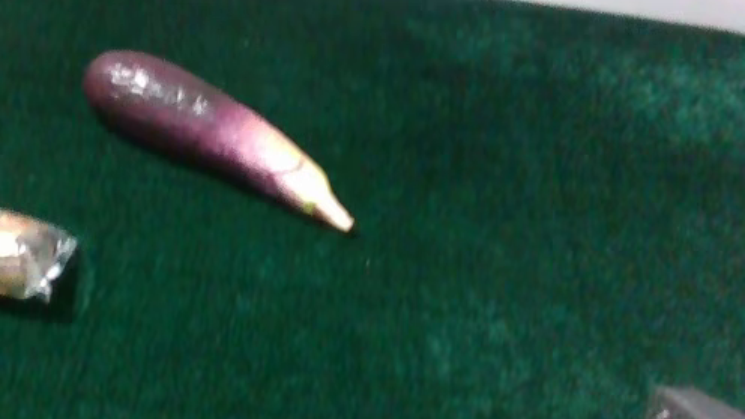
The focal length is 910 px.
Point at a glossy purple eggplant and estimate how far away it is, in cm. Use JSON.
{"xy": [146, 98], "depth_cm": 49.9}
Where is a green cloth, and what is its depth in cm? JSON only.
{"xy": [262, 398], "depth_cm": 42.5}
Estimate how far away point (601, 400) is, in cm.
44.7
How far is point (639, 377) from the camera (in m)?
0.46
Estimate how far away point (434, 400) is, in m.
0.44
